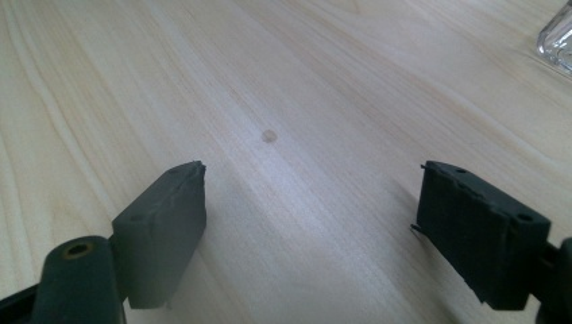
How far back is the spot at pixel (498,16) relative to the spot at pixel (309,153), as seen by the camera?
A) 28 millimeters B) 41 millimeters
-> B) 41 millimeters
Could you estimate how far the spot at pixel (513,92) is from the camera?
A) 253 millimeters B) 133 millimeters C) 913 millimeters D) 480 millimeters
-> B) 133 millimeters
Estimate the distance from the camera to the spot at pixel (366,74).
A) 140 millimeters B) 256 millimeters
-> A) 140 millimeters
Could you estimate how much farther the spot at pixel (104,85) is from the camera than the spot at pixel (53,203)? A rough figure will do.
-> 29 millimeters
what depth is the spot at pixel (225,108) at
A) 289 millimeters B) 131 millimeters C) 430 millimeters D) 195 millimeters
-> B) 131 millimeters
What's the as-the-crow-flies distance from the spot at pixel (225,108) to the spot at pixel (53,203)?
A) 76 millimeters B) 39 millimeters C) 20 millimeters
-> A) 76 millimeters
